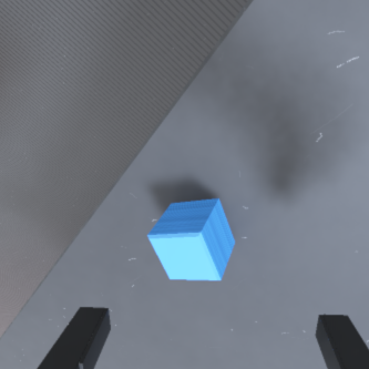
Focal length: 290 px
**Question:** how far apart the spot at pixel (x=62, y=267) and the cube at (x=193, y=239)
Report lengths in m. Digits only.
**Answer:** 0.183

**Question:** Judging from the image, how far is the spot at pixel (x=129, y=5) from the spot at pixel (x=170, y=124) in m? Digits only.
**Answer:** 0.798

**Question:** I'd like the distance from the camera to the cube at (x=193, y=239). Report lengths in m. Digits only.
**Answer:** 0.147

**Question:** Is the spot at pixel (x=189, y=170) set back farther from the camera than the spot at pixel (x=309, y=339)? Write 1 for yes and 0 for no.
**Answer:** 0

